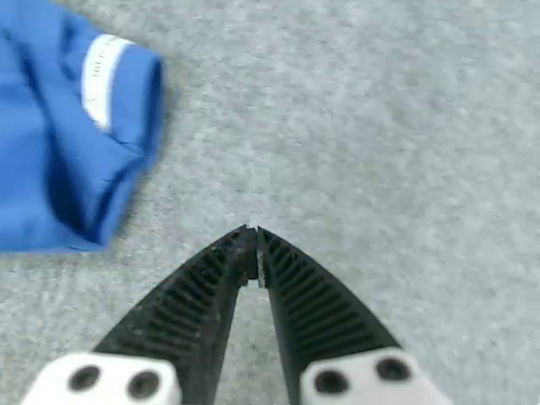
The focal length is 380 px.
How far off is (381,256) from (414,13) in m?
0.163

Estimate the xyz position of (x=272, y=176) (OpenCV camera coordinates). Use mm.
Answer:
(4, -13, 230)

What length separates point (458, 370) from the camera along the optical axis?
0.306 m

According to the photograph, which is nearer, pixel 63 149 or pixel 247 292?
pixel 63 149

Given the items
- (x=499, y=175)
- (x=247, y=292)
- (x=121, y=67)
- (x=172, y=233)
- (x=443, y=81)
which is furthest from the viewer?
(x=499, y=175)

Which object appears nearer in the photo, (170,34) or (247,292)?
(170,34)

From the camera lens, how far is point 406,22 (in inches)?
9.84

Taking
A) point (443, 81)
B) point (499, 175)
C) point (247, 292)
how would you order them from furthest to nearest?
point (499, 175)
point (443, 81)
point (247, 292)

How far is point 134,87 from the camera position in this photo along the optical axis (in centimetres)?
19.0

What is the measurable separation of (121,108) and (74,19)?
0.046 meters

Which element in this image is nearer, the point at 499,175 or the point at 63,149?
the point at 63,149

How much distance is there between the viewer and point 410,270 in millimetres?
275

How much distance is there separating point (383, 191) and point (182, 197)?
0.441 ft

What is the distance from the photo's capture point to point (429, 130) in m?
0.266

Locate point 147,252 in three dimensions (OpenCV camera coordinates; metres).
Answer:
(-0.066, 0.031, 0.212)

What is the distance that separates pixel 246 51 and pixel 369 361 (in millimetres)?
185

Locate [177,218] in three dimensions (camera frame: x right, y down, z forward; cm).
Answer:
(-4.9, 1.2, 21.5)

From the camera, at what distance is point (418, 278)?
279 millimetres

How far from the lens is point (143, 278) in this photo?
0.699 feet

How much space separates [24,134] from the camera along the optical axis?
7.29 inches

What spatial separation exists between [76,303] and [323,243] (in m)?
0.147

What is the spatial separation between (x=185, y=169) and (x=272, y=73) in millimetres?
76

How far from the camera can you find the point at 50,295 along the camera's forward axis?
0.199 m
